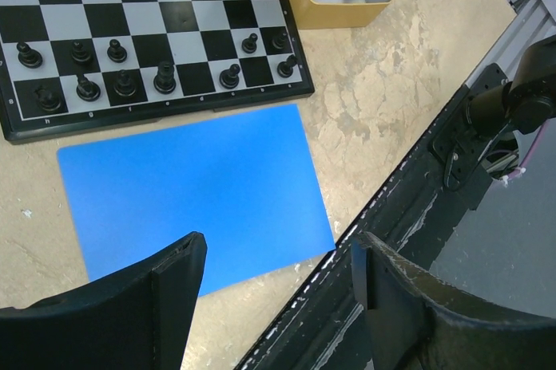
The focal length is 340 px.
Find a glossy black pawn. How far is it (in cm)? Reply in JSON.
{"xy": [30, 59], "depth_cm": 27.0}
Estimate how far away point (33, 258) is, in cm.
27.4
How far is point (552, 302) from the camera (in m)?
0.50
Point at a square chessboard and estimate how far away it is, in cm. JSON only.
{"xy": [179, 27], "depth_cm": 32.8}
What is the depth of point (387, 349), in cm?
10.3
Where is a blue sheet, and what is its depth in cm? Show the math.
Location: (214, 178)
Edges: (77, 232), (318, 185)
Size in the image = √((318 - 77)² + (232 - 185)²) = 246 px
Actual size ≈ 22.5 cm
Distance from the camera = focal length · actual size / size in the image = 340 · 22.5 / 246 = 31.1 cm
